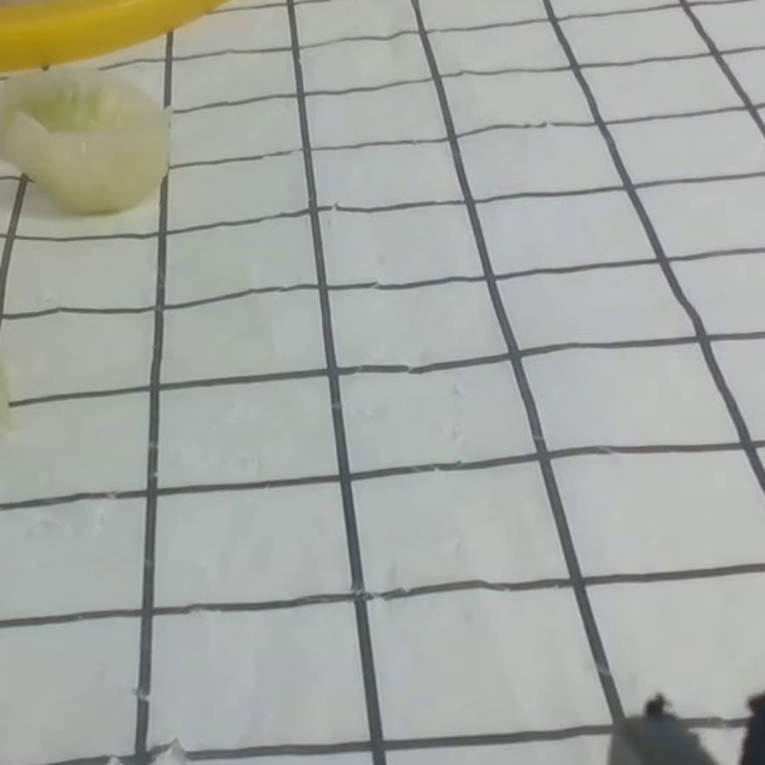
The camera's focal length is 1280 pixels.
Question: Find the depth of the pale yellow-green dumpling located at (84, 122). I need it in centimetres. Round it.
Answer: roughly 45 centimetres

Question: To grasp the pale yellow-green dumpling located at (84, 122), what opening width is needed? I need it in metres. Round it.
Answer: roughly 0.06 metres

